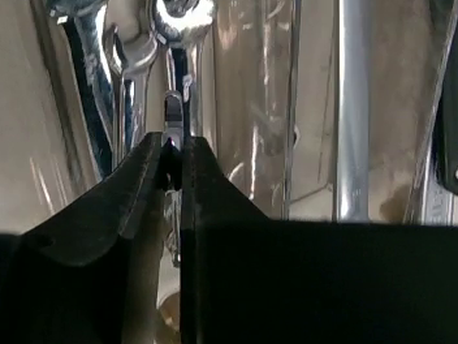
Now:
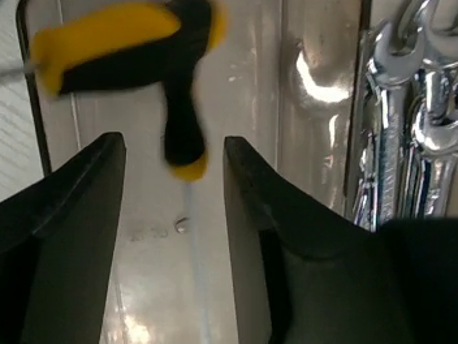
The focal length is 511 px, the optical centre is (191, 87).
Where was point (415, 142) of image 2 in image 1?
[163, 31]
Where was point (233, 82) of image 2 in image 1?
out of view
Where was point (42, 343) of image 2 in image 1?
on the gripper
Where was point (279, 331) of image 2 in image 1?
on the gripper
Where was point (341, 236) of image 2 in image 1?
on the gripper
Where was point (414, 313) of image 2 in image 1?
on the gripper
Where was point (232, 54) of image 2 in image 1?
out of view
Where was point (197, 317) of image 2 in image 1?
out of view
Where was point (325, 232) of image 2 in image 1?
on the gripper
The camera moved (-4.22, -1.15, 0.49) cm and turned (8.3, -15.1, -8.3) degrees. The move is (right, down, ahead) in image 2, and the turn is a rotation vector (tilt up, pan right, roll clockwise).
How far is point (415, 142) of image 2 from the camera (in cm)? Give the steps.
In image 1: (163, 31)
Lens distortion: small
Without the rotation = (163, 31) rotated by (-8.3, 15.1, 8.3) degrees = (302, 111)
Parallax in x = 302 - 415 = -113 px
Pixels from centre = 302 - 191 = 111 px
Depth = (focal length × move right - pixels from centre × move ahead) / parallax = (511 × (-4.22) - 111 × 0.49) / (-113) = (-2156.42 - 54.39) / (-113) = -2210.81 / (-113) = 19.6 cm
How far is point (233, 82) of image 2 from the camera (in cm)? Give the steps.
In image 1: out of view, so can't triangulate
Estimated depth ≈ 18.3 cm
